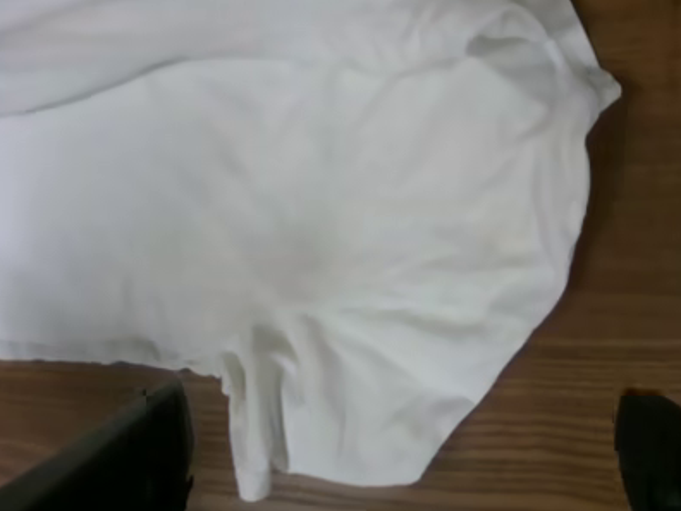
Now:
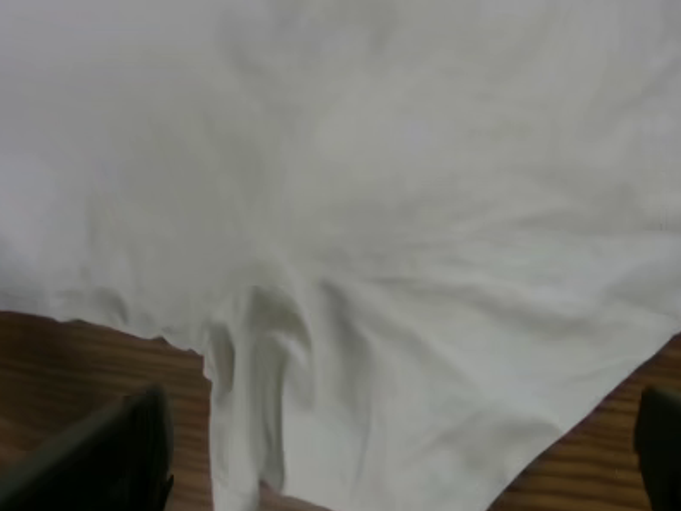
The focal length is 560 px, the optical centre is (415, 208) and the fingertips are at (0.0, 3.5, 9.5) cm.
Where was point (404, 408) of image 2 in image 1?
[368, 398]
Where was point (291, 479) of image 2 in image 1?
[292, 459]
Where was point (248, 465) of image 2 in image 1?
[261, 451]
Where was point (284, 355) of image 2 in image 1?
[280, 369]
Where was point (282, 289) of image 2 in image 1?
[275, 323]
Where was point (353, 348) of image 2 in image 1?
[328, 359]
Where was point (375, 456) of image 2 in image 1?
[350, 435]
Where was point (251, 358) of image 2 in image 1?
[257, 375]
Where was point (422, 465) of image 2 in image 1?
[383, 437]
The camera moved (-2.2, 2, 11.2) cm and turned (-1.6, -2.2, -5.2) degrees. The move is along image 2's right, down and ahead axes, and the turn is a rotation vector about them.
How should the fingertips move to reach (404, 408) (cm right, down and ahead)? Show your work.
Match in image 1: (368, 398)
Lens distortion: small
Corrected for the turn = (368, 398) rotated by (1.6, 2.2, 5.2) degrees = (374, 376)
Parallax in y = 376 - 408 = -32 px
Pixels from centre = 376 - 208 = 168 px
Depth = (focal length × move down - pixels from centre × move ahead) / parallax = (560 × 2 - 168 × 11.2) / (-32) = (1120 - 1881.6) / (-32) = -761.6 / (-32) = 23.8 cm
Right of the camera = (x - centre x) × depth / focal length = (404 - 415) × 23.8 / 560 = -0.5 cm
Down from the camera = (y - centre y) × depth / focal length = (408 - 208) × 23.8 / 560 = 8.5 cm
Offset = (right, down, depth) - fingertips = (-0.5, 8.5, 23.8) - (0.0, 3.5, 9.5) = (-0.5, 5.0, 14.3) cm
If I closed now, would that point be between the fingertips? no
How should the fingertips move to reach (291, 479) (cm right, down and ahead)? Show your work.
Match in image 1: (292, 459)
Lens distortion: small
Corrected for the turn = (292, 459) rotated by (1.6, 2.2, 5.2) degrees = (295, 428)
Parallax in y = 428 - 479 = -51 px
Pixels from centre = 428 - 208 = 220 px
Depth = (focal length × move down - pixels from centre × move ahead) / parallax = (560 × 2 - 220 × 11.2) / (-51) = (1120 - 2464) / (-51) = -1344 / (-51) = 26.4 cm
Right of the camera = (x - centre x) × depth / focal length = (291 - 415) × 26.4 / 560 = -5.8 cm
Down from the camera = (y - centre y) × depth / focal length = (479 - 208) × 26.4 / 560 = 12.8 cm
Offset = (right, down, depth) - fingertips = (-5.8, 12.8, 26.4) - (0.0, 3.5, 9.5) = (-5.8, 9.3, 16.9) cm
If I closed now, would that point be between the fingertips? no
